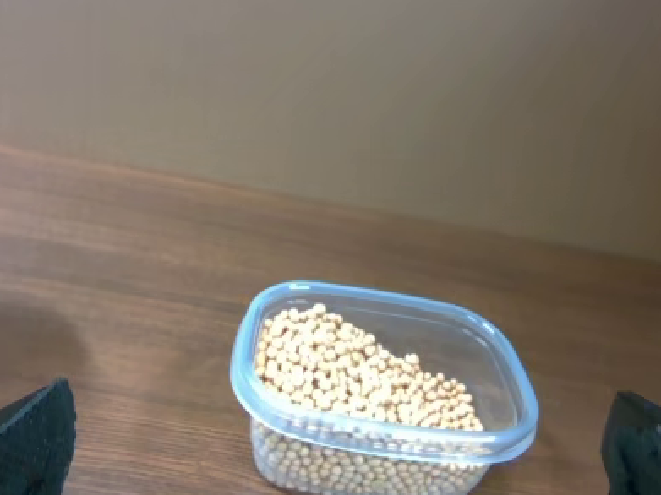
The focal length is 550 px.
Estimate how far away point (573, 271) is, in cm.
61.1
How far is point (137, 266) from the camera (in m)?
0.45
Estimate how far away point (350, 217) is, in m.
0.62
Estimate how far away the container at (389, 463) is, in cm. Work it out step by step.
True size ≈ 15.4 cm
Edges: (231, 376), (539, 420)
Size in the image = sqrt((539 - 231)^2 + (420 - 376)^2) = 311 px
Depth = focal length * true size / size in the image = 550 * 15.4 / 311 = 27.2 cm
